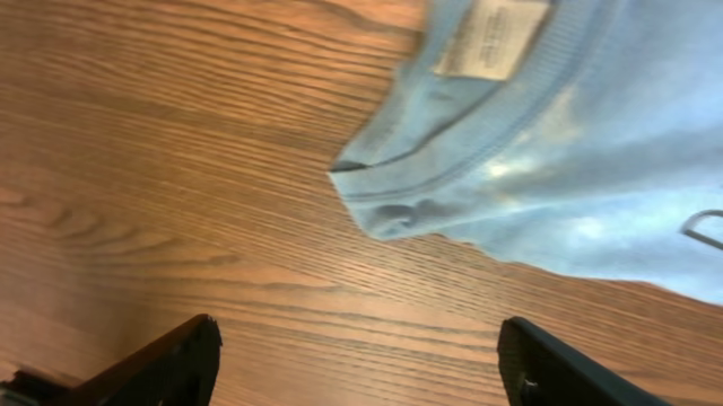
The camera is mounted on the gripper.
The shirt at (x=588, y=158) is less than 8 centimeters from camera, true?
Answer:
no
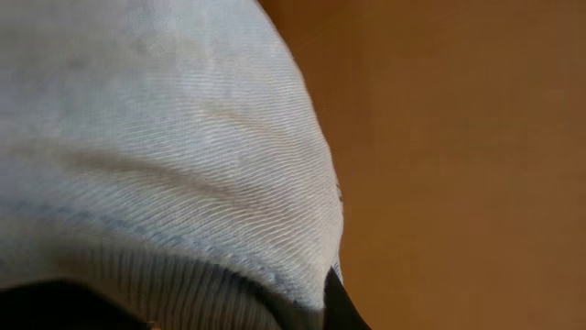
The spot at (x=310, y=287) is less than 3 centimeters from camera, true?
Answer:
no
